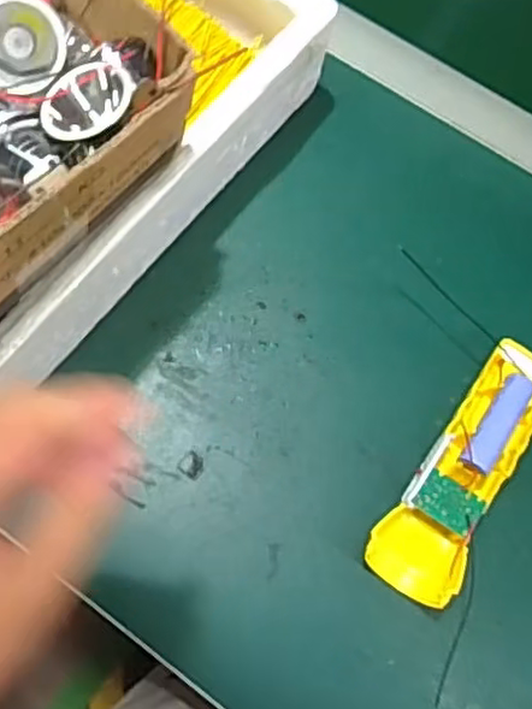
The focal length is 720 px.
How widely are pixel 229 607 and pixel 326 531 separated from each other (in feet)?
0.232

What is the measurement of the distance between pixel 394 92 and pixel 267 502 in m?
0.312

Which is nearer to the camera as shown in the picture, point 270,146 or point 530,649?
point 530,649

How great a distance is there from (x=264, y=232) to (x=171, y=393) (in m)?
0.127

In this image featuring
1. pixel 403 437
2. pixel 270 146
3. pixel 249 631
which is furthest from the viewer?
pixel 270 146

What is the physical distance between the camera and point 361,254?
49.1cm

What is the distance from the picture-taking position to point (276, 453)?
17.44 inches

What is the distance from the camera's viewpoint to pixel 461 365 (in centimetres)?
46.9

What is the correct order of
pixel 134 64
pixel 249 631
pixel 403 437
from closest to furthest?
pixel 134 64, pixel 249 631, pixel 403 437

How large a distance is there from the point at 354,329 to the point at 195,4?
0.244 meters

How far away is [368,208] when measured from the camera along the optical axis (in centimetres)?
50.1

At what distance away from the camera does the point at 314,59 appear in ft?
1.564

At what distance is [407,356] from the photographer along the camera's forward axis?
471 millimetres

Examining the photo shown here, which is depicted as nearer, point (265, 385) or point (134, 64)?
point (134, 64)

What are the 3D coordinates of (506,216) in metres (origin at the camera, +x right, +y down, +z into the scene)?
(0.162, -0.095, 0.510)

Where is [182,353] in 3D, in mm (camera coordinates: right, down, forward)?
(-54, -1, 455)

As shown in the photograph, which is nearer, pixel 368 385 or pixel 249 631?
pixel 249 631

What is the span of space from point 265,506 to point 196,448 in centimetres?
5.3

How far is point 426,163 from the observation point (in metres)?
0.517

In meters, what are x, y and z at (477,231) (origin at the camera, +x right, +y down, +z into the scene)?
(0.141, -0.084, 0.505)

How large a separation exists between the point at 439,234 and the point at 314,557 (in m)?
0.231

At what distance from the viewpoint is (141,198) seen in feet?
1.296

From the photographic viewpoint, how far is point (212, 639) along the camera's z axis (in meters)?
0.408
